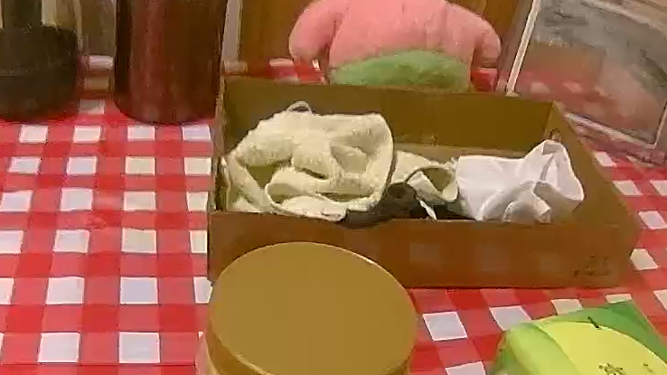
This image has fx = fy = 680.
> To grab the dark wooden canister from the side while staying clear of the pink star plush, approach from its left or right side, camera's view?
left
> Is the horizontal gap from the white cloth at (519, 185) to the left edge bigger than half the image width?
yes
